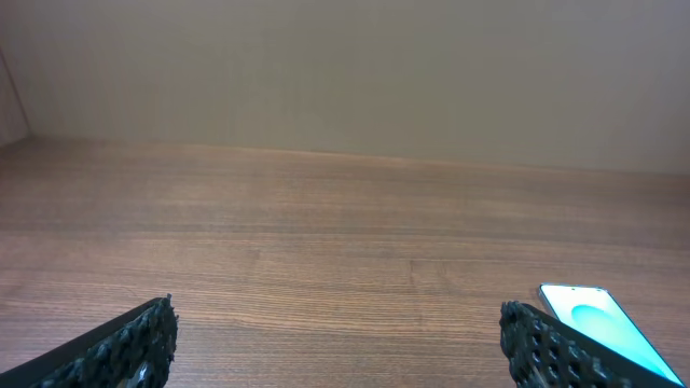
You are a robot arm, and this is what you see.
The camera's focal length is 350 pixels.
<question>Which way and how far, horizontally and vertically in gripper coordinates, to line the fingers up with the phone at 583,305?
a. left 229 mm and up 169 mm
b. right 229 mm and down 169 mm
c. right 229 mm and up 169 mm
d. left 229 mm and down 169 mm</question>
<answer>b.</answer>
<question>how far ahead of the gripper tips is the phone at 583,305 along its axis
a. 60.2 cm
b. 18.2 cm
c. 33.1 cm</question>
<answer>b.</answer>
